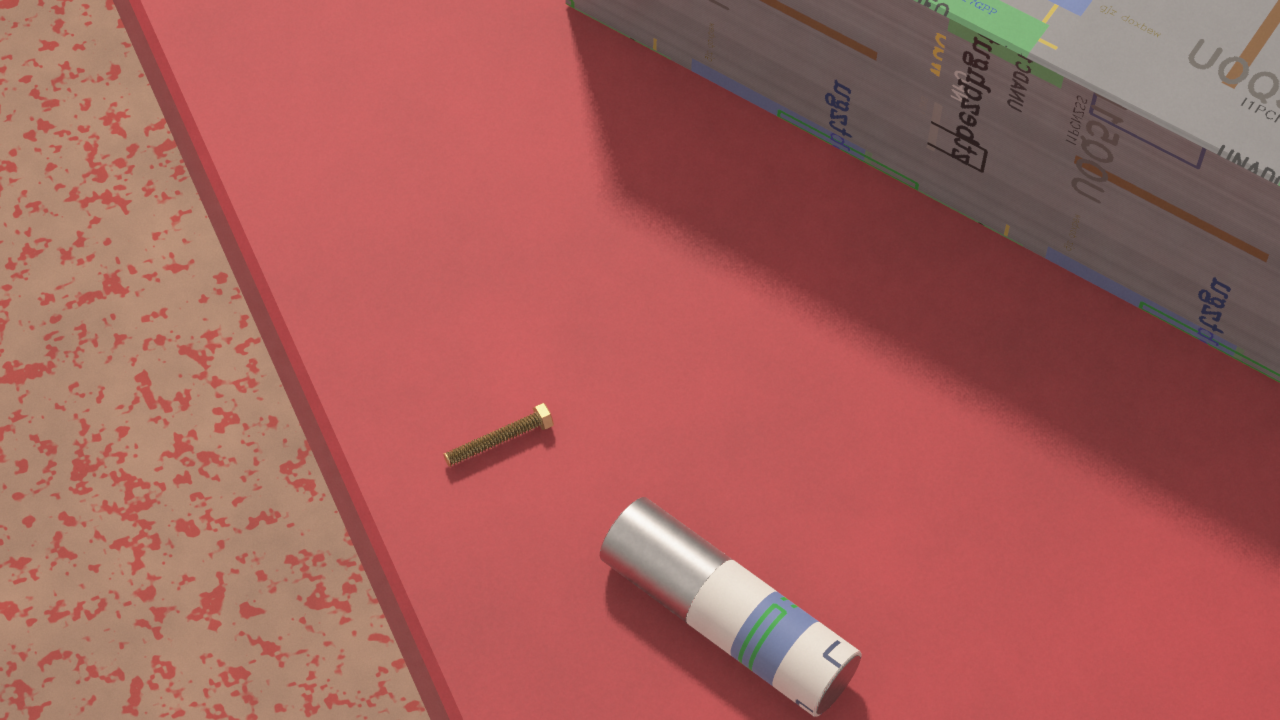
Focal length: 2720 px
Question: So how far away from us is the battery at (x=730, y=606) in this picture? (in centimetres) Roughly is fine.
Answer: Looks like 49 cm.

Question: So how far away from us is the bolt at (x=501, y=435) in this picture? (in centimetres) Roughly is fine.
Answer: Looks like 52 cm.

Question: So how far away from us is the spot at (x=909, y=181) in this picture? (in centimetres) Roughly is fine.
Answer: Looks like 55 cm.

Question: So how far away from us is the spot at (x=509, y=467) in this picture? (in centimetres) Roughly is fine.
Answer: Looks like 52 cm.

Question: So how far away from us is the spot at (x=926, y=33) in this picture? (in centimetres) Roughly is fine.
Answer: Looks like 51 cm.

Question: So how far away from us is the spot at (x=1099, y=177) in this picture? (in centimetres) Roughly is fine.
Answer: Looks like 51 cm.

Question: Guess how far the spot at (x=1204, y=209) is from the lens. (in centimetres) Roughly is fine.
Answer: 50 cm or so.

